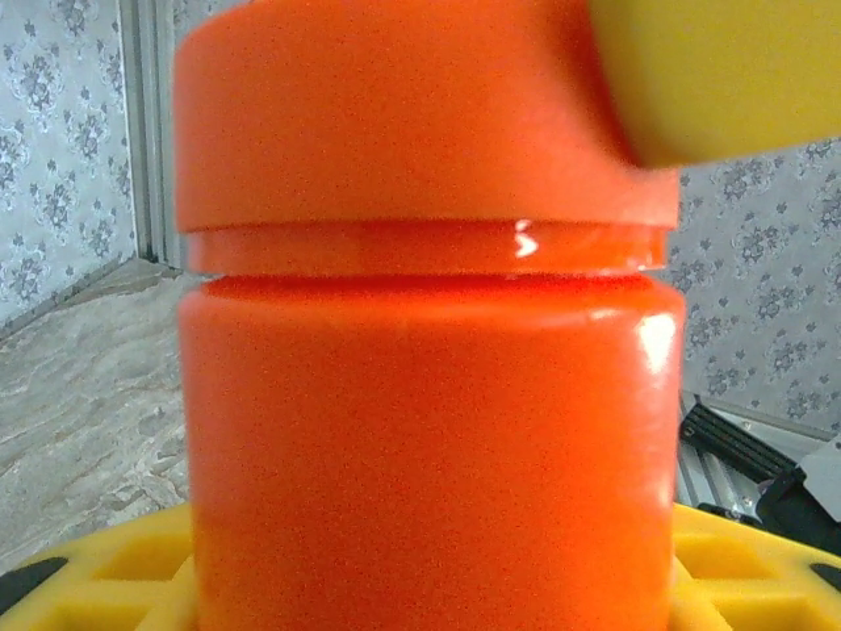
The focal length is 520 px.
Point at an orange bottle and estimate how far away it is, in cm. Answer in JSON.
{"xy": [430, 354], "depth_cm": 4.3}
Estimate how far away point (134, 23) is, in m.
0.583
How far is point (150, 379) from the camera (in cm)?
51.9
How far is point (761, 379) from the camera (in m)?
0.699
